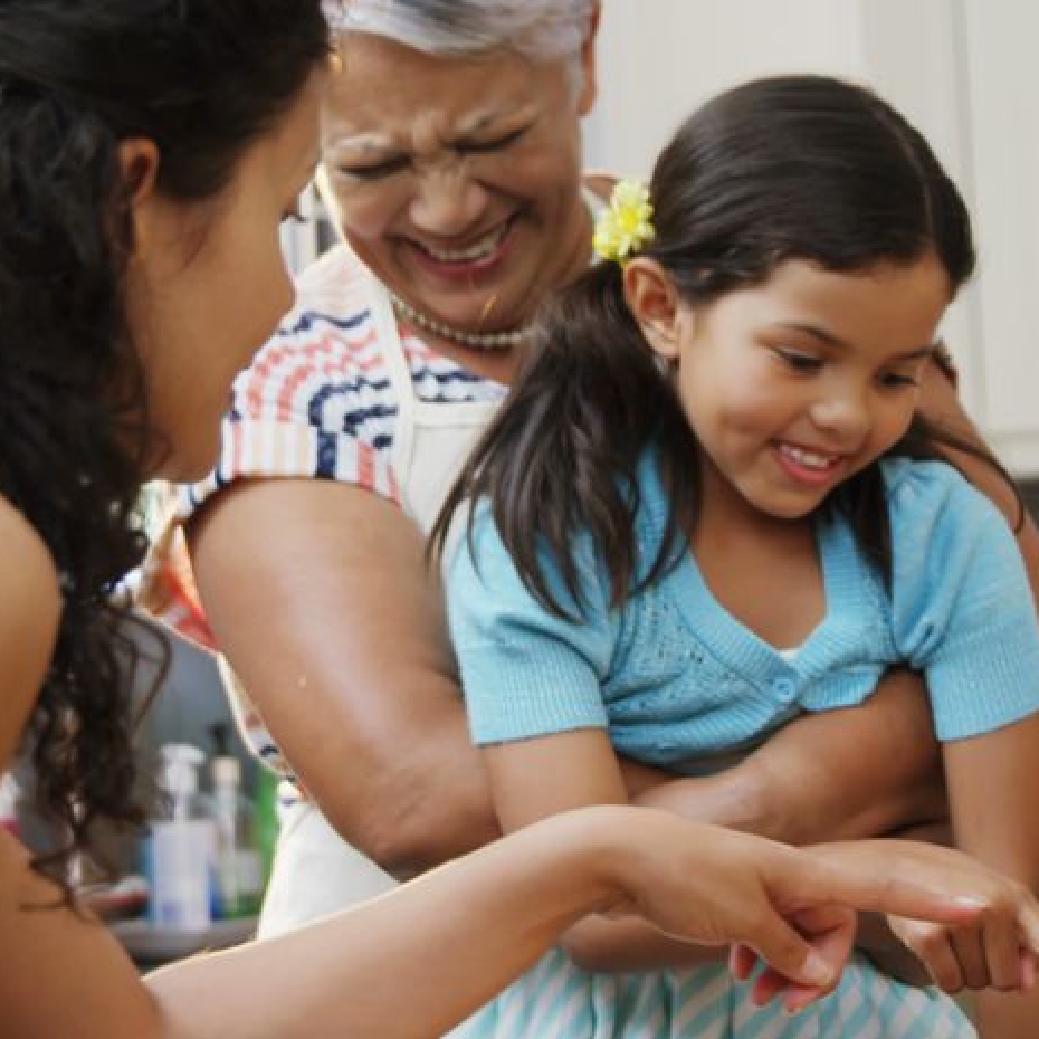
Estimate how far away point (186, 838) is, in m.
3.660
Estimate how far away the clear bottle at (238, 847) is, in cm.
377.7
